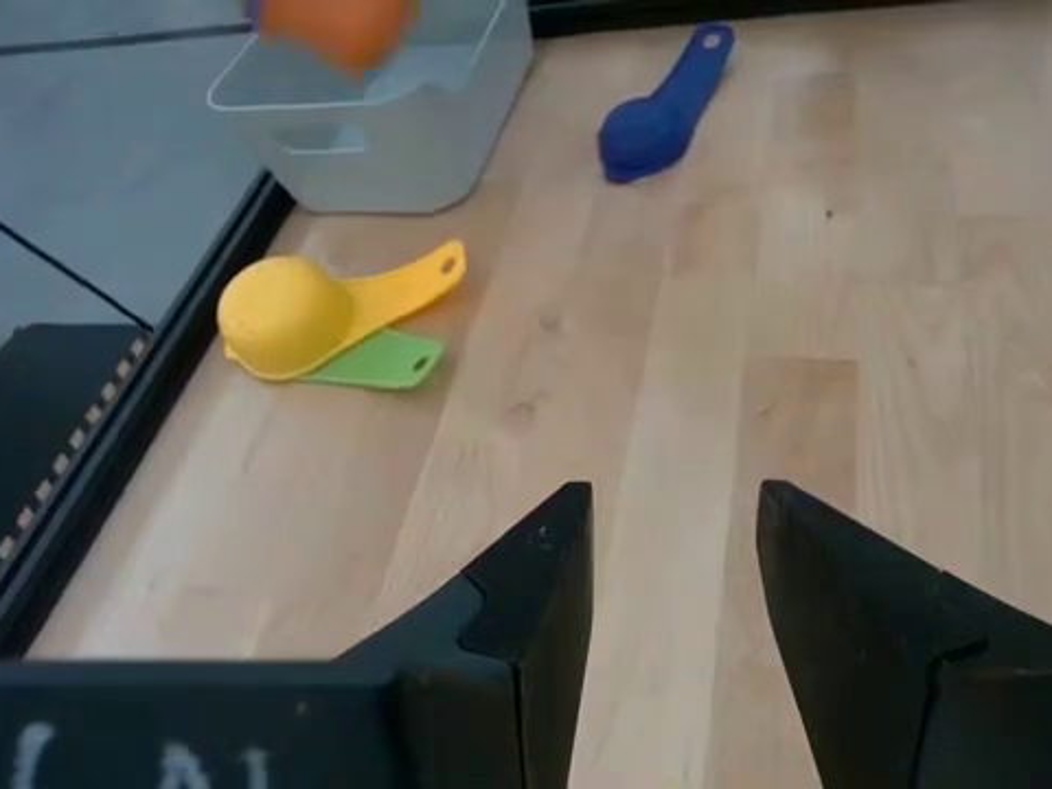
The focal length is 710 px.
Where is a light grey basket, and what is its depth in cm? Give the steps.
Location: (373, 143)
Edges: (211, 106), (509, 106)
Apparent size = 509 - 211 = 298 px
Physical size ~ 16.5 cm
Distance = focal length * physical size / apparent size = 710 * 16.5 / 298 = 39.3 cm
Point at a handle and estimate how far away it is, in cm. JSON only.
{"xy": [684, 90], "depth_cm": 42.2}
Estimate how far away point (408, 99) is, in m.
0.37
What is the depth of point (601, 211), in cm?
39.6
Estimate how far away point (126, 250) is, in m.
2.01
